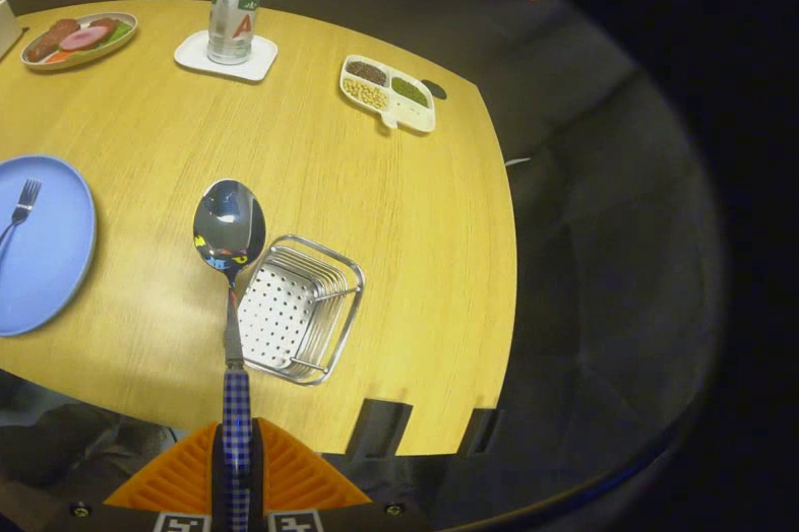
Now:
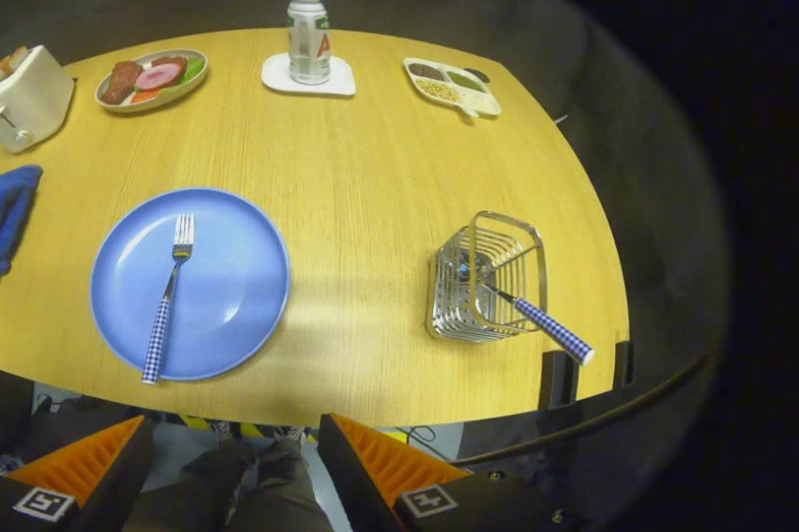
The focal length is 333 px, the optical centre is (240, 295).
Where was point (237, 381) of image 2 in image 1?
[34, 345]
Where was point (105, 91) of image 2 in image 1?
[32, 47]
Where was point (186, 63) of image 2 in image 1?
[117, 27]
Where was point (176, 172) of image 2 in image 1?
[46, 135]
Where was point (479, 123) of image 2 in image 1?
[396, 136]
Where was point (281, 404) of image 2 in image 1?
[70, 376]
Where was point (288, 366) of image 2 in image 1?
[81, 341]
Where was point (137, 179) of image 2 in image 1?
[16, 137]
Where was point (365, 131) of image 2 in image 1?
[249, 120]
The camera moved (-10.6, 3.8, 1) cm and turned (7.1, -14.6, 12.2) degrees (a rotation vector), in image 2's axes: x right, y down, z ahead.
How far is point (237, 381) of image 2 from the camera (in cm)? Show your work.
In image 1: (34, 345)
Lens distortion: too large to triangulate
Depth by eye ≈ 30.2 cm
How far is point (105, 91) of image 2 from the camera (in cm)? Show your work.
In image 1: (32, 47)
Lens distortion: too large to triangulate
Depth by eye ≈ 44.8 cm
